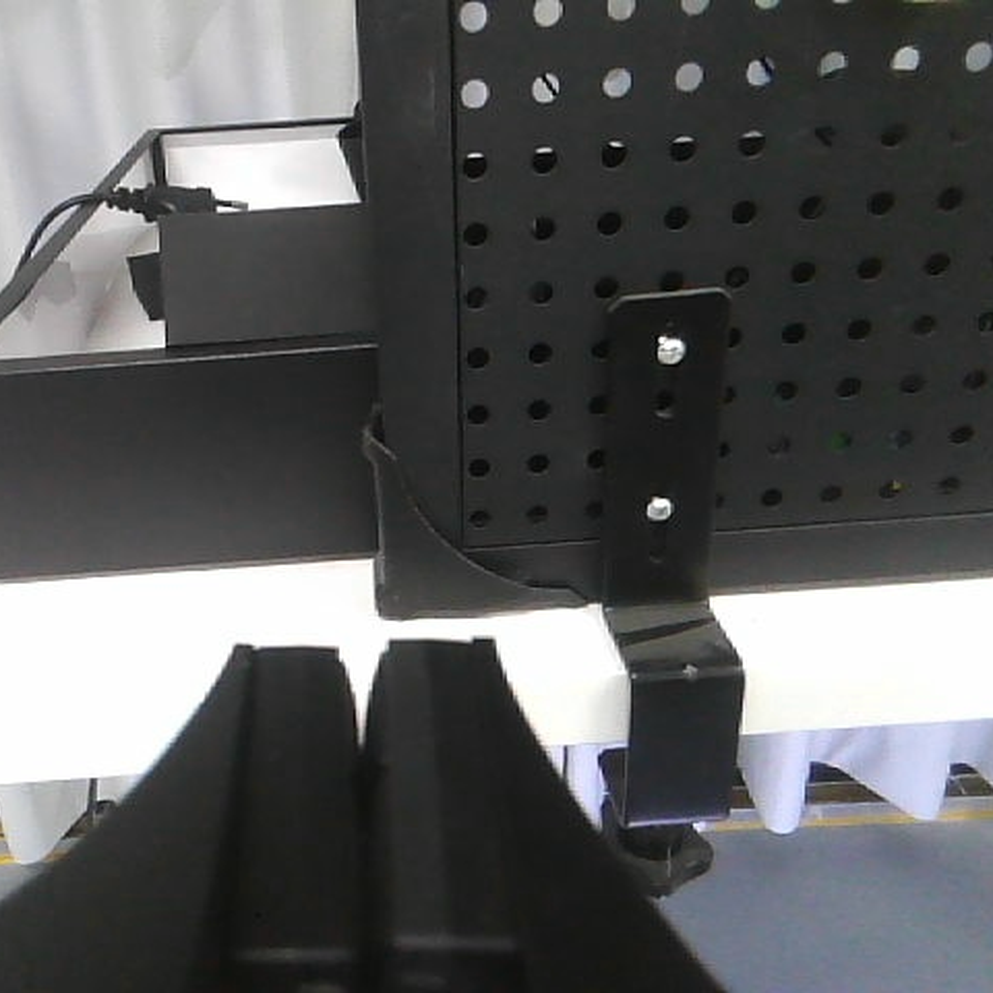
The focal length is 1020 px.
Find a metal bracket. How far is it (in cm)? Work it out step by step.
Pixel: (671, 776)
Edge pixels: (673, 294), (673, 824)
Apparent size = 824 - 294 = 530 px
Physical size ≈ 14.6 cm
Depth = focal length · physical size / apparent size = 1020 · 14.6 / 530 = 28.1 cm
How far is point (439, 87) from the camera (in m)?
0.228
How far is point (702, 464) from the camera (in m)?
0.272
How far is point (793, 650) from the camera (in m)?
0.277
